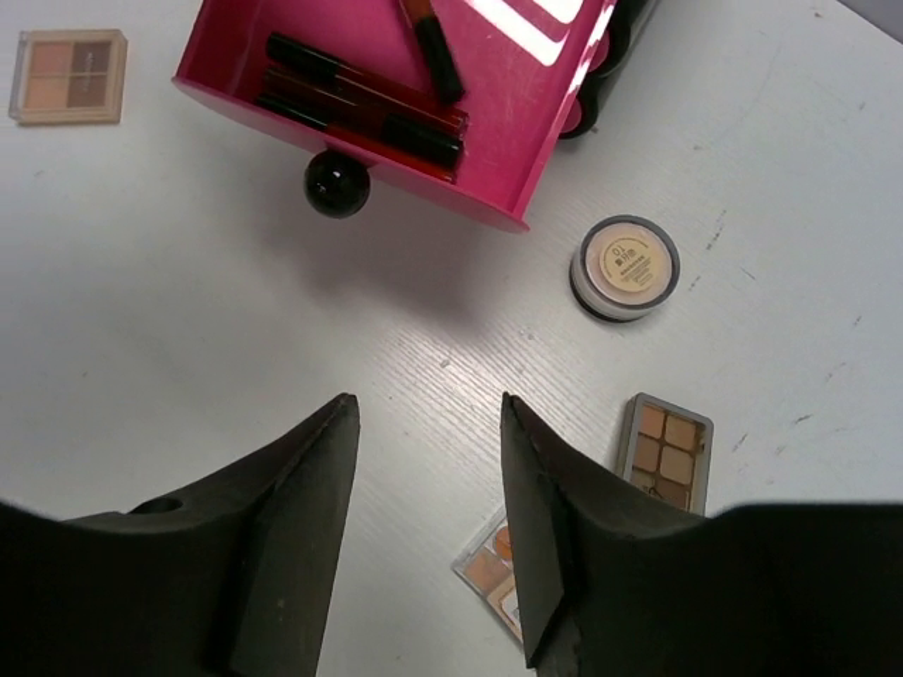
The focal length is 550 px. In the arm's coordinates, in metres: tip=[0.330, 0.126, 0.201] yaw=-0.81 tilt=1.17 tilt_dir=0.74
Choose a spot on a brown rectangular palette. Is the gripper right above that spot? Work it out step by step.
Brown rectangular palette: pixel (666, 440)
Where the gripper would land: (428, 462)
Offset right in the image ~ 0.139 m
Offset up in the image ~ 0.013 m
Image right, in the arm's axes = (cos(yaw), sin(yaw)) = (cos(-0.81), sin(-0.81)) = (0.689, -0.724)
Image up, in the arm's axes = (-sin(yaw), cos(yaw)) = (0.724, 0.689)
Move = offset right * image right + offset up * image up = 0.139 * (0.689, -0.724) + 0.013 * (0.724, 0.689) = (0.105, -0.092) m
Target = tip + move = (0.330, 0.126) + (0.105, -0.092) = (0.435, 0.034) m
Distance to move = sqrt(0.105**2 + (-0.092)**2) = 0.140 m
Lined up (within 0.02 m)? 0.140 >= 0.02, so no
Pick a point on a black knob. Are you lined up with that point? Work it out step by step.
Black knob: pixel (336, 179)
Where the gripper would land: (428, 462)
Offset right in the image ~ -0.044 m
Offset up in the image ~ 0.116 m
Image right, in the arm's axes = (cos(yaw), sin(yaw)) = (cos(-0.81), sin(-0.81)) = (0.689, -0.724)
Image up, in the arm's axes = (-sin(yaw), cos(yaw)) = (0.724, 0.689)
Move = offset right * image right + offset up * image up = -0.044 * (0.689, -0.724) + 0.116 * (0.724, 0.689) = (0.054, 0.112) m
Target = tip + move = (0.330, 0.126) + (0.054, 0.112) = (0.384, 0.238) m
Distance to move = sqrt(0.054**2 + 0.112**2) = 0.124 m
Lined up (within 0.02 m)? 0.124 >= 0.02, so no
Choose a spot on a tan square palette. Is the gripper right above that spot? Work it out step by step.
Tan square palette: pixel (71, 71)
Where the gripper would land: (428, 462)
Offset right in the image ~ -0.252 m
Offset up in the image ~ 0.262 m
Image right, in the arm's axes = (cos(yaw), sin(yaw)) = (cos(-0.81), sin(-0.81)) = (0.689, -0.724)
Image up, in the arm's axes = (-sin(yaw), cos(yaw)) = (0.724, 0.689)
Move = offset right * image right + offset up * image up = -0.252 * (0.689, -0.724) + 0.262 * (0.724, 0.689) = (0.016, 0.363) m
Target = tip + move = (0.330, 0.126) + (0.016, 0.363) = (0.346, 0.489) m
Distance to move = sqrt(0.016**2 + 0.363**2) = 0.363 m
Lined up (within 0.02 m)? 0.363 >= 0.02, so no
